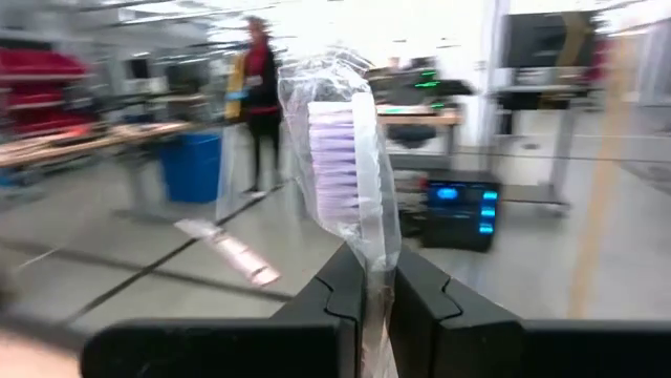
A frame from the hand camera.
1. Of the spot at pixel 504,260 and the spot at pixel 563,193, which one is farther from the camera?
spot at pixel 563,193
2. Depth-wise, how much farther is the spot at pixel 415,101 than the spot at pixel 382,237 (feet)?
8.2
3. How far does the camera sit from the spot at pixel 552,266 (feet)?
6.4
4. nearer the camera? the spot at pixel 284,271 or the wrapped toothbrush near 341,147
wrapped toothbrush near 341,147
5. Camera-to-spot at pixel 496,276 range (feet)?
6.2
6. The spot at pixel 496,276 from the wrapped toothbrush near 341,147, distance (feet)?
6.8
